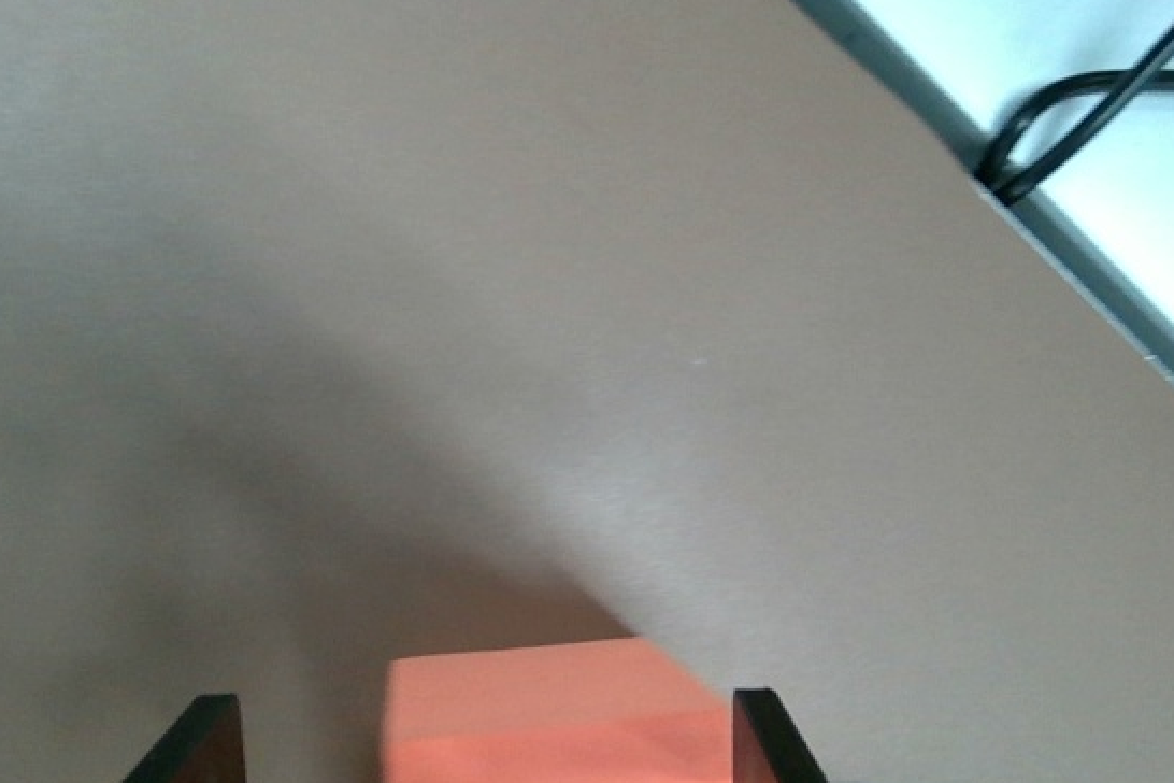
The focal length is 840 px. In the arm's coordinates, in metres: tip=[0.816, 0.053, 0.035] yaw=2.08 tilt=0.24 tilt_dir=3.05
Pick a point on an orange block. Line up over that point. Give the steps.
Orange block: pixel (555, 773)
Spot straight below the gripper: (490, 704)
Error right in the picture: about 0.010 m
Error up in the picture: about -0.007 m
Picture right, in the arm's axes = (cos(yaw), sin(yaw)) = (cos(2.08), sin(2.08)) = (-0.487, 0.873)
Picture up, in the arm's axes = (-sin(yaw), cos(yaw)) = (-0.873, -0.487)
Move = error right * picture right + error up * picture up = 0.010 * (-0.487, 0.873) + (-0.007) * (-0.873, -0.487) = (0.001, 0.012) m
Goal = tip + move = (0.816, 0.053) + (0.001, 0.012) = (0.817, 0.065) m
Distance to move = sqrt(0.001^2 + 0.012^2) = 0.012 m
Lined up to begin with (within 0.02 m)? 0.012 < 0.02, so yes
